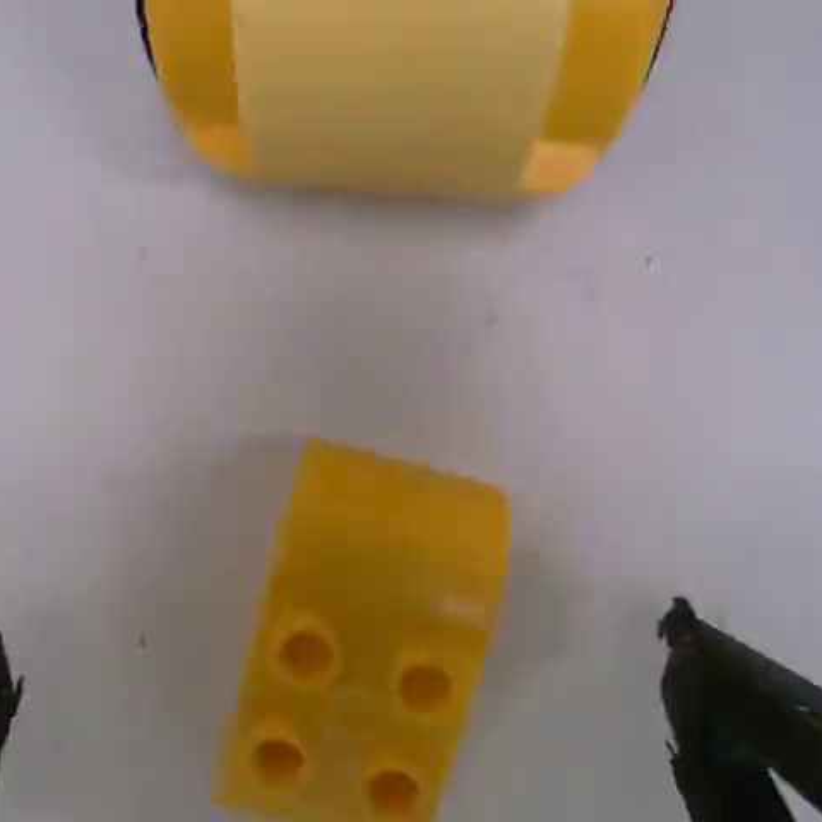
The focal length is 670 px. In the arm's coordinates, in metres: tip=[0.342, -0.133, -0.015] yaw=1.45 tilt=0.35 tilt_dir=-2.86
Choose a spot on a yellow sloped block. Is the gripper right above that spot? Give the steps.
Yellow sloped block: at (372, 634)
Spot straight below the gripper: (338, 660)
Offset right in the picture ≈ 0.006 m
Offset up in the picture ≈ 0.009 m
Picture right, in the arm's axes = (cos(yaw), sin(yaw)) = (cos(1.45), sin(1.45)) = (0.121, 0.993)
Picture up, in the arm's axes = (-sin(yaw), cos(yaw)) = (-0.993, 0.121)
Move = offset right · picture right + offset up · picture up = 0.006 · (0.121, 0.993) + 0.009 · (-0.993, 0.121) = (-0.008, 0.007) m
Target = tip + move = (0.342, -0.133) + (-0.008, 0.007) = (0.334, -0.126) m
Distance to move = √((-0.008)² + 0.007²) = 0.011 m
Lined up (within 0.02 m)? 0.011 < 0.02, so yes
